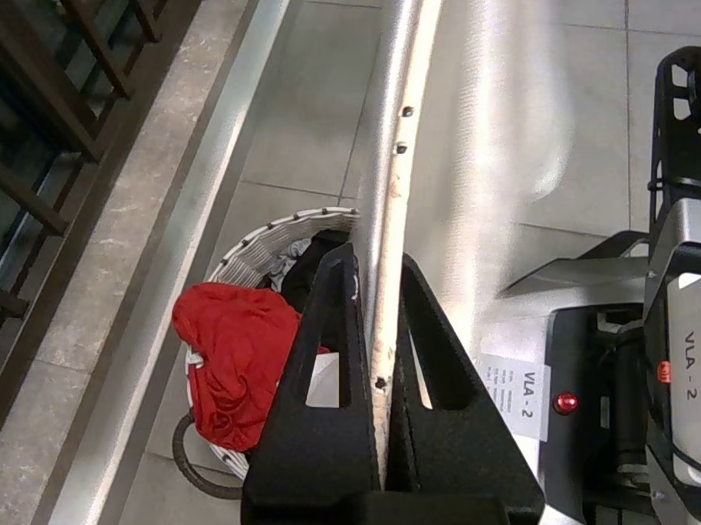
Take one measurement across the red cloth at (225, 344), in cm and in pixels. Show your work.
Physical size ≈ 18.7 cm
Endpoints: (197, 431), (245, 287)
Apparent size = √((245 − 197)² + (431 − 287)²) = 152 px
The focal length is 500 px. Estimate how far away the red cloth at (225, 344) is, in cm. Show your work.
Distance = focal length × physical size ÷ apparent size = 500 × 18.7 ÷ 152 = 61.5 cm
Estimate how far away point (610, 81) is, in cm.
122.5
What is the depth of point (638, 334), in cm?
57.6
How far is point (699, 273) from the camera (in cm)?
51.1
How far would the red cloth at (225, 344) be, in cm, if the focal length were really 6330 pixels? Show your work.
Distance = focal length × physical size ÷ apparent size = 6330 × 18.7 ÷ 152 = 778.8 cm
